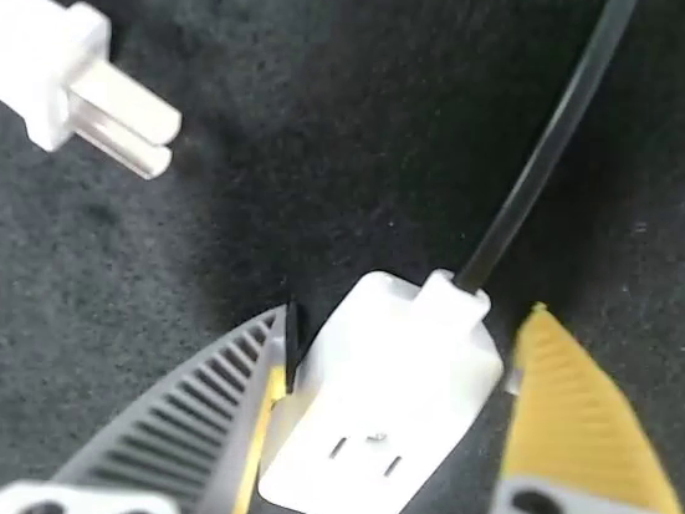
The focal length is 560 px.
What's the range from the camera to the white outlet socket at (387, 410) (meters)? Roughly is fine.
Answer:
about 0.11 m
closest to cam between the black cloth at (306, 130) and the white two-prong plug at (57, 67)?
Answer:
the white two-prong plug
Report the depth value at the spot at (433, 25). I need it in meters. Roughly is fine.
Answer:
about 0.10 m
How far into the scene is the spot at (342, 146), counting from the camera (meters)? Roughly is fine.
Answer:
about 0.11 m
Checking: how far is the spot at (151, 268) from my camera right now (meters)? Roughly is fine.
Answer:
about 0.12 m
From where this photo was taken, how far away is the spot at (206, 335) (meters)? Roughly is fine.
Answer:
about 0.13 m
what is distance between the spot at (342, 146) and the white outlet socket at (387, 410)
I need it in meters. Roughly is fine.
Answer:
about 0.05 m
